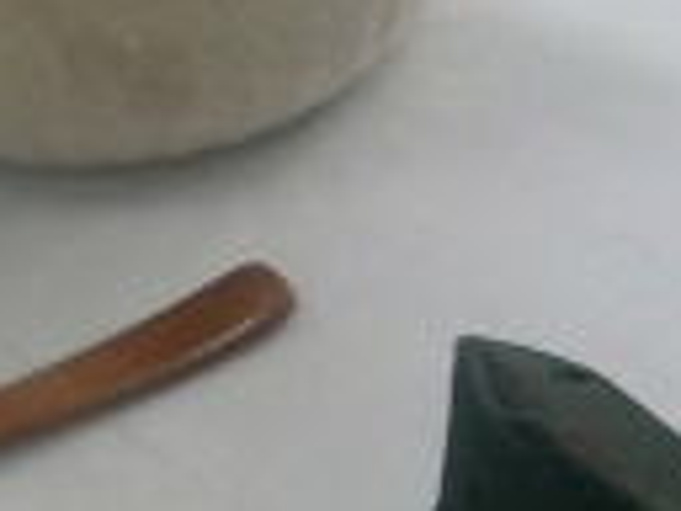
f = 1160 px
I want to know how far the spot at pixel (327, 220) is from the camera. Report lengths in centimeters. 26.4 cm
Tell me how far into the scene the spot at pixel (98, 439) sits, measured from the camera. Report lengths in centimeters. 21.1 cm
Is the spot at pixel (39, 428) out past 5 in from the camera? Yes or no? yes
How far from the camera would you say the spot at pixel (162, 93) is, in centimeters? 23.9 cm
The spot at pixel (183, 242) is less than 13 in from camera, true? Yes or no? yes
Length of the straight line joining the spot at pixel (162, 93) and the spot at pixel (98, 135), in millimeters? 17 mm
